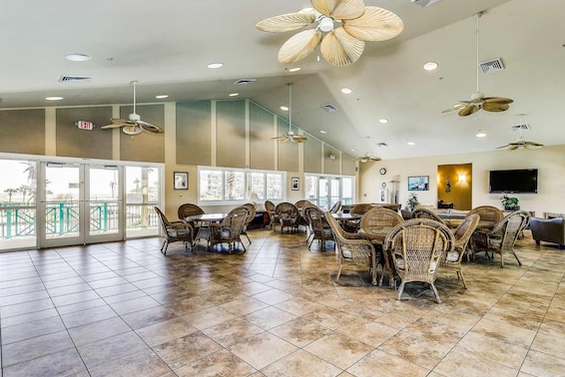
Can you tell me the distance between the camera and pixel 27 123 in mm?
6405

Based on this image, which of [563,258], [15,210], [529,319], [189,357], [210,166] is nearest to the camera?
[189,357]

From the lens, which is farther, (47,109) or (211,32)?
(47,109)

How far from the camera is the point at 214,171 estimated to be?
943 cm

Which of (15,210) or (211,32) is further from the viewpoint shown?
(15,210)

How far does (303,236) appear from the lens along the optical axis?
829 cm

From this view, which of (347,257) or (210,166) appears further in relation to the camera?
(210,166)

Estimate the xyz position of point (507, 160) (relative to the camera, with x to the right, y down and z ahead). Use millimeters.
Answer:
(7836, -985, 10145)

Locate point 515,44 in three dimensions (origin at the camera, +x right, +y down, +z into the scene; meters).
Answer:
(3.87, -2.39, 4.88)

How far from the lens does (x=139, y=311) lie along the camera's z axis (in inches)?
125

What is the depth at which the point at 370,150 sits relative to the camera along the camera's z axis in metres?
12.4

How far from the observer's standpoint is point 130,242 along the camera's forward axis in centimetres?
738

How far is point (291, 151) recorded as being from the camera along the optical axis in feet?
37.9

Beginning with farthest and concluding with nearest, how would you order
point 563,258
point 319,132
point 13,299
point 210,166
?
point 319,132, point 210,166, point 563,258, point 13,299

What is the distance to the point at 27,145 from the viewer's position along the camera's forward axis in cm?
641

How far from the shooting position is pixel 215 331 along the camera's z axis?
2.69m

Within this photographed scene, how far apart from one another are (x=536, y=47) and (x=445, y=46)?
1390 millimetres

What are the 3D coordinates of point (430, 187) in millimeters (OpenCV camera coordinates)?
(6042, -55, 11943)

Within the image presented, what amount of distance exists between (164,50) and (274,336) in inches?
154

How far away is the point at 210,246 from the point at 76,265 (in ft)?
7.75

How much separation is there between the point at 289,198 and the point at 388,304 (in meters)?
8.31

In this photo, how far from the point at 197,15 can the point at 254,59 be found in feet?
6.54

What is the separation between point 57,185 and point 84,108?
6.11 ft
